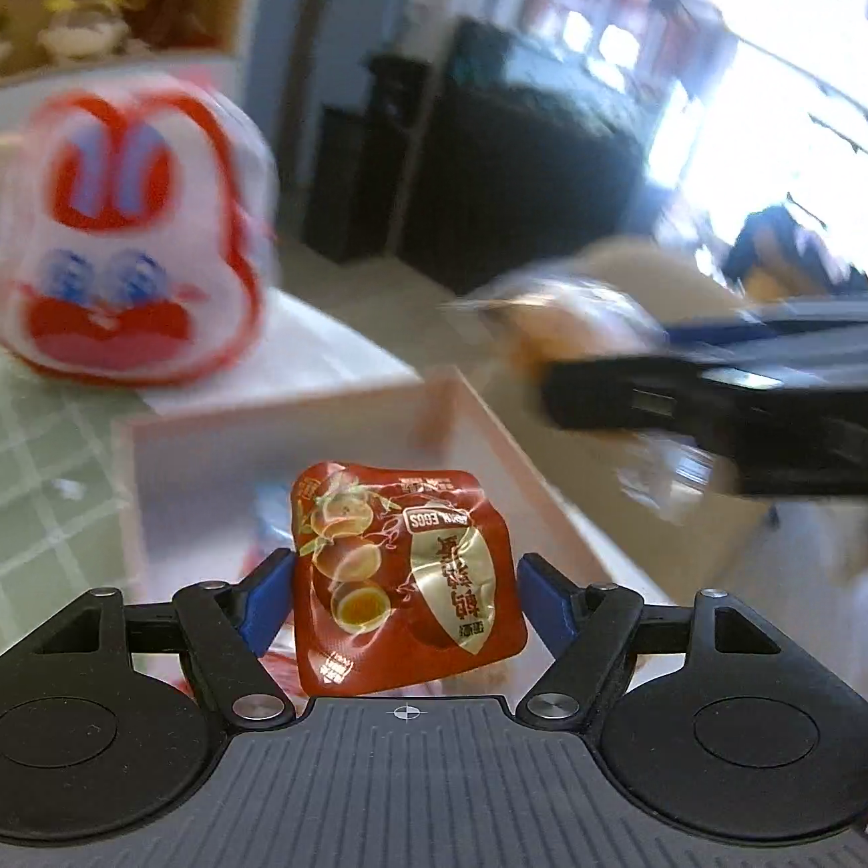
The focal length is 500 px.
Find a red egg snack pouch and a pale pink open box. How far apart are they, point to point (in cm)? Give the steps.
Red egg snack pouch: pixel (404, 575), depth ≈ 13.0 cm
Pale pink open box: pixel (284, 428), depth ≈ 26.4 cm
Offset in the image plane ≈ 7.8 cm
Depth offset = 26.4 - 13.0 = 13.4 cm
Total distance = sqrt(offset in the image plane^2 + depth offset^2) = sqrt(7.8^2 + 13.4^2) = 15.5 cm
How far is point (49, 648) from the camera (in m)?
0.07
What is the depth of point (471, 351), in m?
1.92
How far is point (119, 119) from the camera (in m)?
0.20
